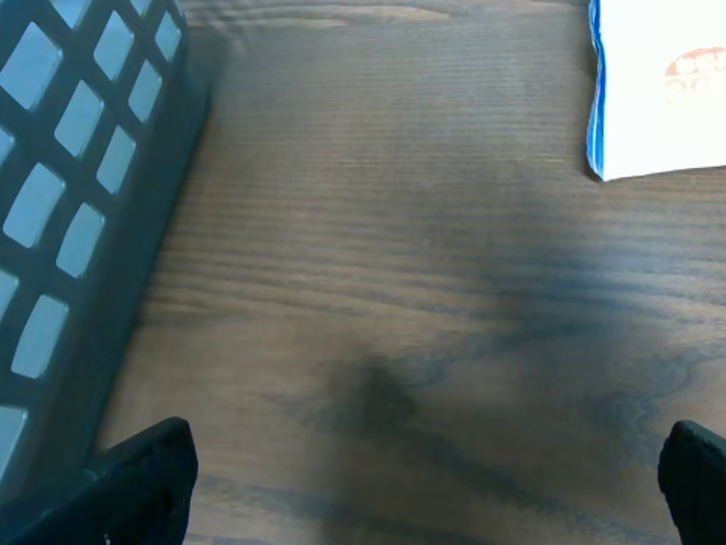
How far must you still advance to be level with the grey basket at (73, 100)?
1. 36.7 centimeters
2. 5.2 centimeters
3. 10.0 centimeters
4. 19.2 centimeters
3
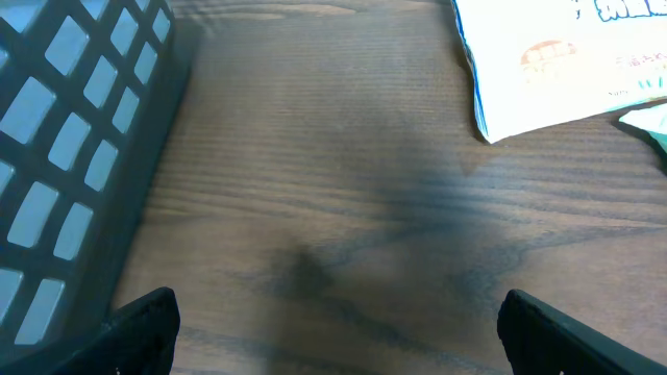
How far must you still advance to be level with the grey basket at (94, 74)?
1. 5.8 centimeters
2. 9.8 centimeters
2
